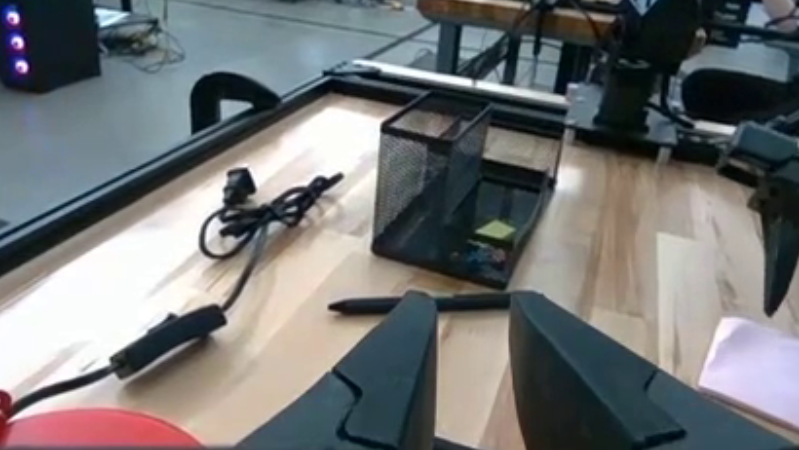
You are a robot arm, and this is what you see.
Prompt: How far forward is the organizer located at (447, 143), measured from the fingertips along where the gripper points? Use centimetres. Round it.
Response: 32 cm from the fingertips.

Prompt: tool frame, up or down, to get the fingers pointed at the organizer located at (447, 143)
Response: The gripper should go down.

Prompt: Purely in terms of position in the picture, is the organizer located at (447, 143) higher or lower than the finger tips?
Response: In the picture, the organizer located at (447, 143) appears higher than the finger tips.

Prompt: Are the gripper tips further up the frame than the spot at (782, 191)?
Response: No.

